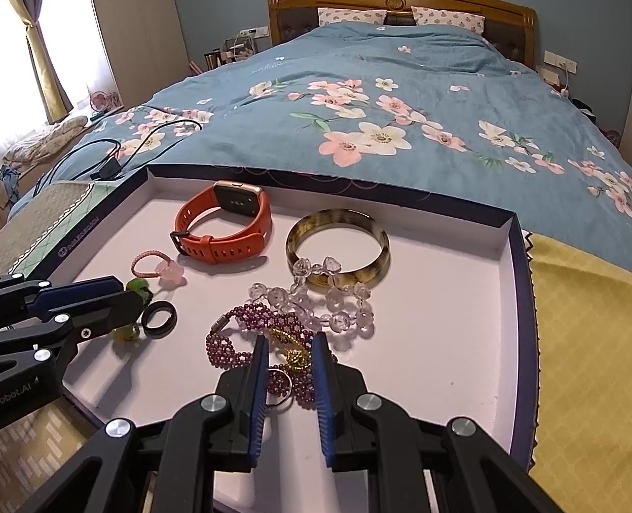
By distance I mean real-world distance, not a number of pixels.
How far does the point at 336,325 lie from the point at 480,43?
5.886 feet

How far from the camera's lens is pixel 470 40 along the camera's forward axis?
1197mm

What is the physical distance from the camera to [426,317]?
0.153m

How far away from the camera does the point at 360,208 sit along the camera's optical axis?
20.1 cm

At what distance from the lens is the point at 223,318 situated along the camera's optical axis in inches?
5.96

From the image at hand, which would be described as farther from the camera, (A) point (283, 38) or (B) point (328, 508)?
(A) point (283, 38)

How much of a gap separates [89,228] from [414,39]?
1736 mm

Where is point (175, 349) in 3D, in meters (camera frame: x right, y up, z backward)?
(-0.074, -0.049, -0.147)

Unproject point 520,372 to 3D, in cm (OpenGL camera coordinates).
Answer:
(9.0, -4.9, -10.7)

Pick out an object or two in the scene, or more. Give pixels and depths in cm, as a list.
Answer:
- tray (437, 323): 15.0 cm

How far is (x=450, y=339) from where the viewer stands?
14.3 centimetres

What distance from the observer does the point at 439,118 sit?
0.593 m

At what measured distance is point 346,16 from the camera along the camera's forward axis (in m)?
1.483

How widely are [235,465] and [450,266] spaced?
0.520 feet

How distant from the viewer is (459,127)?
1.885 feet

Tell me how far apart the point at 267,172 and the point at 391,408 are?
0.583 ft

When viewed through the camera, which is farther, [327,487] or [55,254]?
[55,254]

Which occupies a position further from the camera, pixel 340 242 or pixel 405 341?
pixel 340 242
